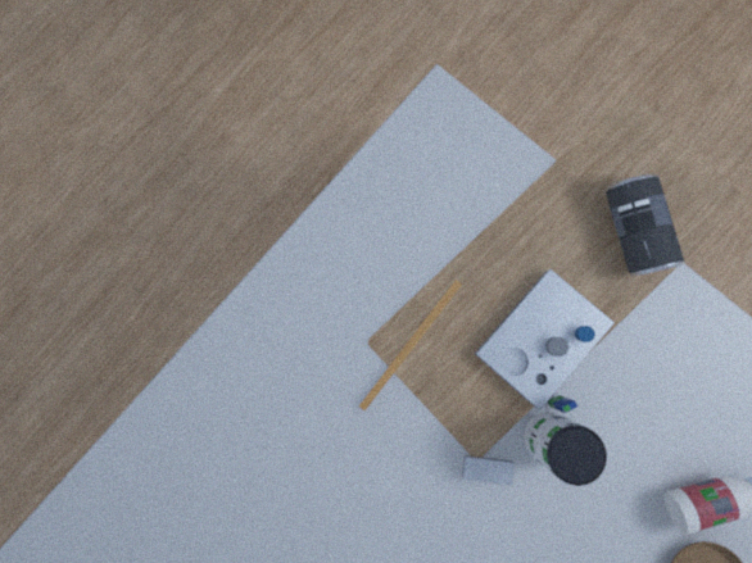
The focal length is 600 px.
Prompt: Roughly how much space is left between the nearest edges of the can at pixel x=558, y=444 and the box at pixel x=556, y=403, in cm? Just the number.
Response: 0.6

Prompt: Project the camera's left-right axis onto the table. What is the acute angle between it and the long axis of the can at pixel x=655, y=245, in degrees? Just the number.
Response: 77

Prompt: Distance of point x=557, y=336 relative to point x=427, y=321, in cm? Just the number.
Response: 16.6

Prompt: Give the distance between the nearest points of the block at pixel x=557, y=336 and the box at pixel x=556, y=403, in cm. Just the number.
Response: 0.6

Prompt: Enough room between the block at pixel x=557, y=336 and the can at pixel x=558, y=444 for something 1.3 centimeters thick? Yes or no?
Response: no

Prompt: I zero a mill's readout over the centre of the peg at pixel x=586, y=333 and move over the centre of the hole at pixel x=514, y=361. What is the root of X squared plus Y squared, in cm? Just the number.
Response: 9.5

